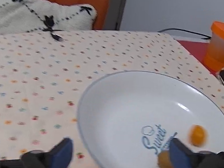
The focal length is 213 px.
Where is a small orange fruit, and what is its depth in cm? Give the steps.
Position in the image: (197, 135)
Edge pixels: (194, 145), (201, 125)
Span in pixels = sqrt((201 - 194)^2 + (145 - 125)^2) = 21 px
Physical span: about 2.8 cm
Depth = focal length * physical span / span in pixels = 213 * 2.8 / 21 = 28.4 cm
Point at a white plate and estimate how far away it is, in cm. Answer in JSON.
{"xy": [124, 107], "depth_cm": 29.9}
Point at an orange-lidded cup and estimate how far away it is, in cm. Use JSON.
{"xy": [223, 47], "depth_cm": 44.8}
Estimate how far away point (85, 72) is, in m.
0.364
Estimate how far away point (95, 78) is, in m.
0.355
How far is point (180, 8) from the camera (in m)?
1.191
